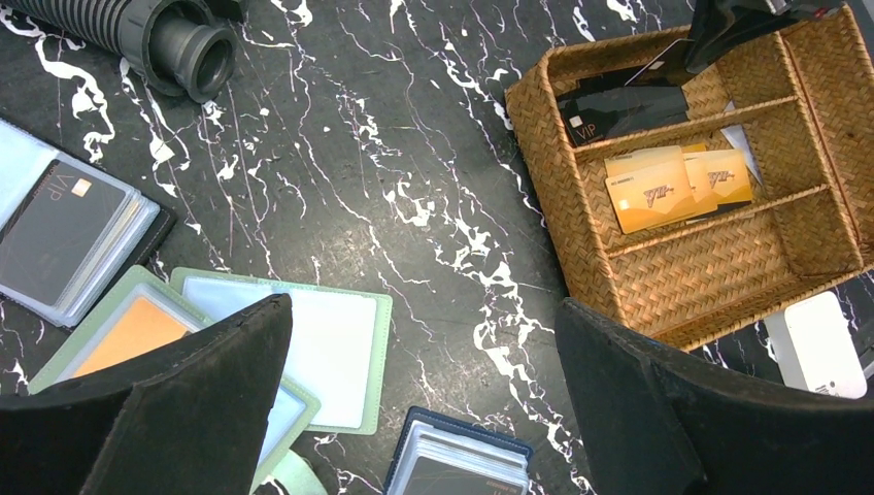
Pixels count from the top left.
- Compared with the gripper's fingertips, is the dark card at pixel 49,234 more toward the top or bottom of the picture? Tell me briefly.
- The dark card at pixel 49,234 is nearer the top of the picture than the gripper's fingertips.
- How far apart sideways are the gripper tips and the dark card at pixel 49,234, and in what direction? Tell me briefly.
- 9.7 inches left, approximately.
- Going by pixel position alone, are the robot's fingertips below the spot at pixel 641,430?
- No.
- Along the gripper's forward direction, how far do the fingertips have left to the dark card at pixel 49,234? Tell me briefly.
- 4.4 inches more.
